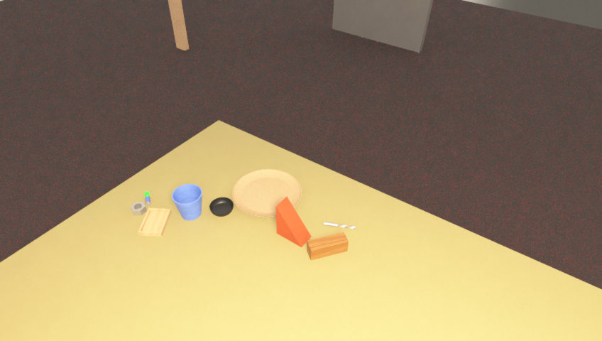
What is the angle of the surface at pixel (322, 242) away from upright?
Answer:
90 deg
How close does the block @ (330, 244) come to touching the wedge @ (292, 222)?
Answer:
17 mm
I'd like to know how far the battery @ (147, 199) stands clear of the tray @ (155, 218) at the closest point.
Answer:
25 mm
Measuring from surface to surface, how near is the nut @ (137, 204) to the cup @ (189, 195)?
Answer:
102 mm
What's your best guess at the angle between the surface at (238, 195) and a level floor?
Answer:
18 deg
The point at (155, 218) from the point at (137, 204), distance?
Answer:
81 mm
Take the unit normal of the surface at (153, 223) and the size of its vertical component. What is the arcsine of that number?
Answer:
90 deg
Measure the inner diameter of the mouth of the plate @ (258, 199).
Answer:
217 mm
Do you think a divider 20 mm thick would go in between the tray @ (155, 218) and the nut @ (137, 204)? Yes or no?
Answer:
No
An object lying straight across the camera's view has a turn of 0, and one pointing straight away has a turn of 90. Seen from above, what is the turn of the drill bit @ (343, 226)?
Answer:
9 deg
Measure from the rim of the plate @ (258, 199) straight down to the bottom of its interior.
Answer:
12 mm
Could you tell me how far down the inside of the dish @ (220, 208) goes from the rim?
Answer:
18 mm
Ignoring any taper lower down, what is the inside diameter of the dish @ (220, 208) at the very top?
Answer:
70 mm
